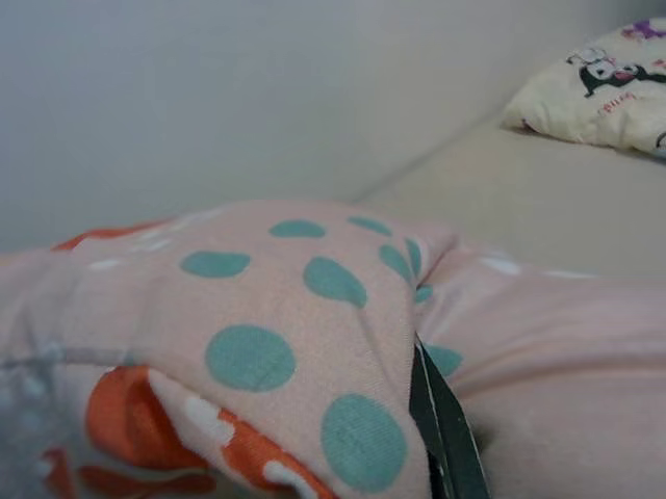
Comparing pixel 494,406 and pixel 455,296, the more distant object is pixel 455,296.
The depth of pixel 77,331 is 8.5 centimeters.
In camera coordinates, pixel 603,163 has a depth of 88.2 centimeters.
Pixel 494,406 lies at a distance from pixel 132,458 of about 6.8 centimeters.
